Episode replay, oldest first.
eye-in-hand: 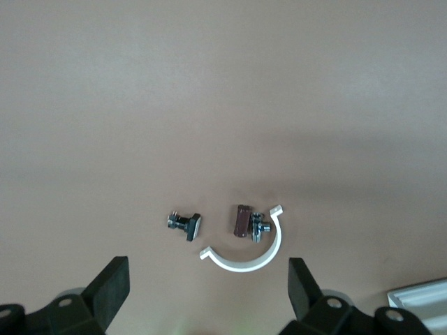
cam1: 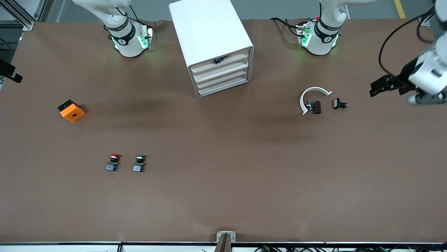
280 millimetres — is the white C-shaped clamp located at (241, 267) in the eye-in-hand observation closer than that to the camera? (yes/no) No
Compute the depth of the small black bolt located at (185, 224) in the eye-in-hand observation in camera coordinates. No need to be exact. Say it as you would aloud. Five hundred fifty-one millimetres
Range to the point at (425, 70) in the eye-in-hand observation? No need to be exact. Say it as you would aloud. Four hundred ninety-two millimetres
